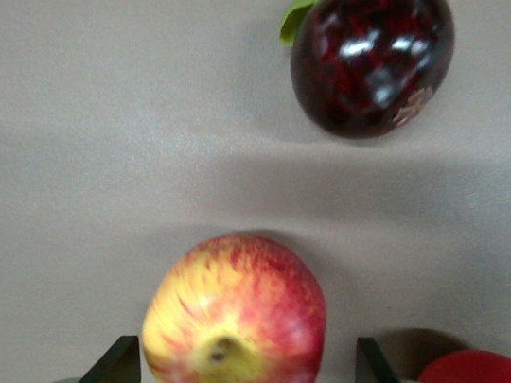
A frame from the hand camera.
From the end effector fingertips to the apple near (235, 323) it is 4.5 centimetres.
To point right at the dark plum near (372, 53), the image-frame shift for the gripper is up.
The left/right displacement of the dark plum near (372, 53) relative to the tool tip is 4.5 centimetres to the right.
